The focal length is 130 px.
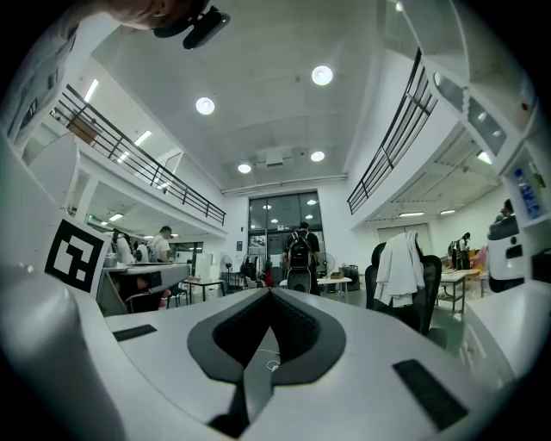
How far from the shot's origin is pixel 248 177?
625.8 cm

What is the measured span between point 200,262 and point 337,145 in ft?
25.022

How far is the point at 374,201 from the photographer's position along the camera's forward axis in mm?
3187

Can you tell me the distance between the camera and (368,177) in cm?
341.4

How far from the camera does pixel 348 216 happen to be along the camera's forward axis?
5072 millimetres

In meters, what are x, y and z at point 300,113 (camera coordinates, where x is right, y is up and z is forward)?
(0.925, 3.691, 3.464)

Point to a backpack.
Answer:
(299,250)

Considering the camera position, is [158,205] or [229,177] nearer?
[158,205]

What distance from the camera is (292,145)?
4740 millimetres

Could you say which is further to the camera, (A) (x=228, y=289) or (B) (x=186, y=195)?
(A) (x=228, y=289)

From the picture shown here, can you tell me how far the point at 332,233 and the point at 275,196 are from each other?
3.208 meters

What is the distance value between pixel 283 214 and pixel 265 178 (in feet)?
6.759

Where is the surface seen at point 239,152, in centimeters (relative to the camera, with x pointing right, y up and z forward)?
(-135.7, 303.3, 492.0)

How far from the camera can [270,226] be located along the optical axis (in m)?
5.978

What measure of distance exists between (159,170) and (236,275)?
4.744 metres

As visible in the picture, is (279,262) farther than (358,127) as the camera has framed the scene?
Yes

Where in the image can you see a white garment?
(398, 267)

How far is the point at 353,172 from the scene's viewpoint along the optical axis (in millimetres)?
4551

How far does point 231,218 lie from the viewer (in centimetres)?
615.4
